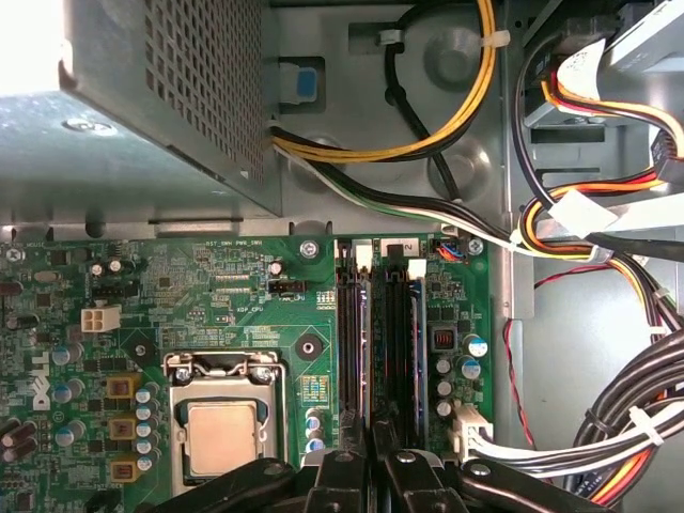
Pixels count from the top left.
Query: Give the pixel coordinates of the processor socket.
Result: 220,432
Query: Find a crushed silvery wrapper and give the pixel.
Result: I can't answer that: there isn't a crushed silvery wrapper in the photo.
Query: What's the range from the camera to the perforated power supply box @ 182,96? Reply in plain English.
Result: 7.9 centimetres, roughly.
